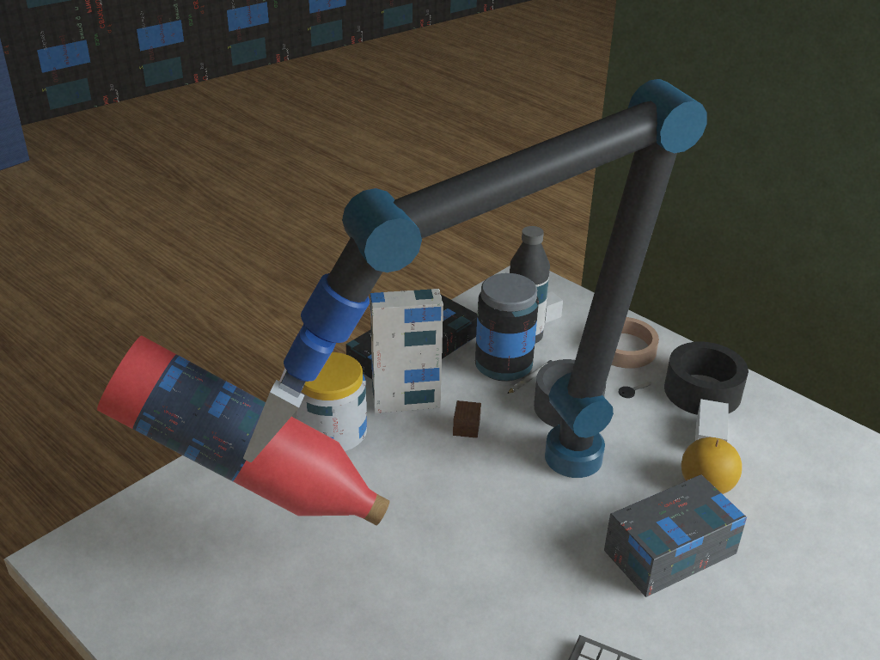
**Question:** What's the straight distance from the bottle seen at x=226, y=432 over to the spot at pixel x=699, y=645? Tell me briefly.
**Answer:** 54 centimeters or so.

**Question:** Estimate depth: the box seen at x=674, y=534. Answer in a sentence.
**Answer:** That's 111 centimeters.

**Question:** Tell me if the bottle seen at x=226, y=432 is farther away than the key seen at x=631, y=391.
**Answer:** nope

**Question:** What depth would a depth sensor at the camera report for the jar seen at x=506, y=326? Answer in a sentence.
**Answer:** The jar seen at x=506, y=326 sits about 136 centimeters away.

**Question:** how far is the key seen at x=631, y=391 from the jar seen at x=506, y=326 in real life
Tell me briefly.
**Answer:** Estimated: 20 centimeters.

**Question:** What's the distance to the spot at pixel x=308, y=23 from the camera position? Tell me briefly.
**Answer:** Depth: 433 centimeters.

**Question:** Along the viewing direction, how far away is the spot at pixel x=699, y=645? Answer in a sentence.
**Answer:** I'd estimate 107 centimeters.

